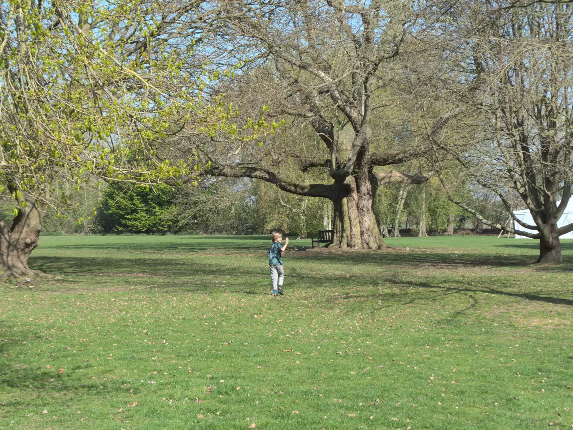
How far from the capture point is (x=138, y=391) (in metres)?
6.30

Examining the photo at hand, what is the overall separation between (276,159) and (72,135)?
21.7 metres

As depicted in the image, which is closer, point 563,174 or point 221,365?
point 221,365

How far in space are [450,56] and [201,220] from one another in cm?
5969

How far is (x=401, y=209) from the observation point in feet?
196

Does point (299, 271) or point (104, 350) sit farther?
point (299, 271)

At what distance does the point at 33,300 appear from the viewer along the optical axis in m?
13.1

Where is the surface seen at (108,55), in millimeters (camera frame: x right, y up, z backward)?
(-2289, 2051, -7030)

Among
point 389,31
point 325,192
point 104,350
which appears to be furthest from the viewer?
point 325,192

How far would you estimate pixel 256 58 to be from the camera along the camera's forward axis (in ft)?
60.0

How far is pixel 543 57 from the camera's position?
1223cm

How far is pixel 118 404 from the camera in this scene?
19.2ft

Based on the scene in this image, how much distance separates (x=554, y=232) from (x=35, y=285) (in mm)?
18697

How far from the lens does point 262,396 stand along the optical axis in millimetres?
6110

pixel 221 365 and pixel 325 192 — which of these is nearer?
pixel 221 365

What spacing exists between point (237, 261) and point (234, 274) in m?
5.97

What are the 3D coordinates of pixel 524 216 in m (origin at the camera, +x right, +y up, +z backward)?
(23.78, -0.14, -54.78)

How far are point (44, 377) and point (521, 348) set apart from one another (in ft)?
22.5

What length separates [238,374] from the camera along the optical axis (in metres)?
6.99

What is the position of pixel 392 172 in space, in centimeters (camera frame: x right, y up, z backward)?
(627, 252, -3240)

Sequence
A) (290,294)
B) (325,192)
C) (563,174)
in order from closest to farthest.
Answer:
1. (290,294)
2. (563,174)
3. (325,192)

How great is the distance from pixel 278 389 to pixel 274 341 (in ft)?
8.15

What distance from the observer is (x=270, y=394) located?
6223 millimetres
